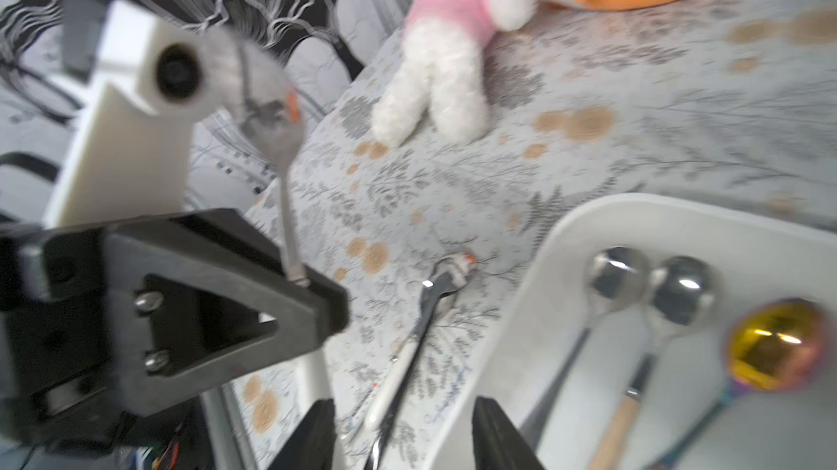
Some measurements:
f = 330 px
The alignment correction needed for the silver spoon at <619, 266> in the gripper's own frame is 15.0 centimeters right and 3.5 centimeters down.
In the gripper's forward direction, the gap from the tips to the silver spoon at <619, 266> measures 13.3 centimeters.
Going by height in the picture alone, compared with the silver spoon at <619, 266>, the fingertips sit lower.
